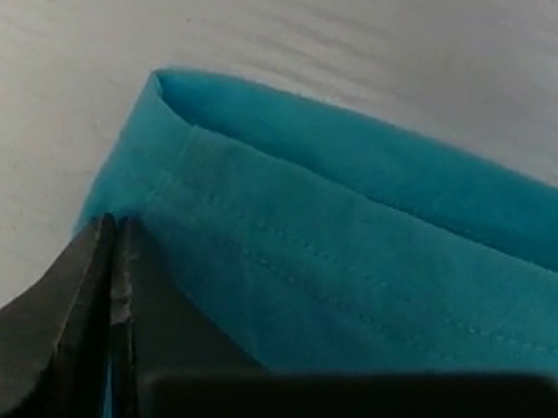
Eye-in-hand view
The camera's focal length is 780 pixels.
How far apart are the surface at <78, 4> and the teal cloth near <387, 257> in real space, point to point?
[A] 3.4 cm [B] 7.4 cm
[B]
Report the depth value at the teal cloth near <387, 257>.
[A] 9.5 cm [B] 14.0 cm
[B]
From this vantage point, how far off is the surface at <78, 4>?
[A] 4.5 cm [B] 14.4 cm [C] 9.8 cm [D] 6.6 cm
[B]
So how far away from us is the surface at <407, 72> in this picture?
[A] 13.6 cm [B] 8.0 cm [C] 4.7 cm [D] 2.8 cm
[A]
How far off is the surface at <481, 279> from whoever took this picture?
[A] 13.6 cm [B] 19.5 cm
[A]
